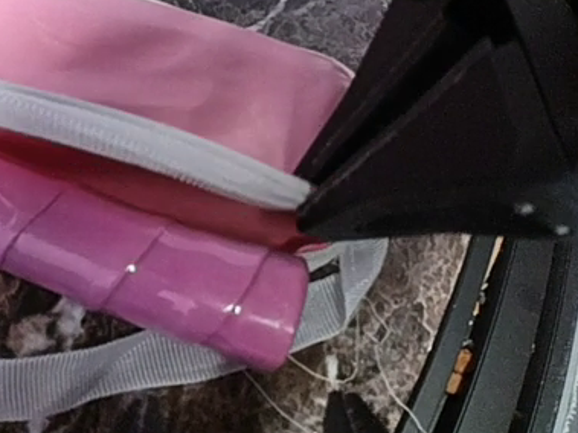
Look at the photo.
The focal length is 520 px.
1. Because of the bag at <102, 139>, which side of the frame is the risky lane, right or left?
left
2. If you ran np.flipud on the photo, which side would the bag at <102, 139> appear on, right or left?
left
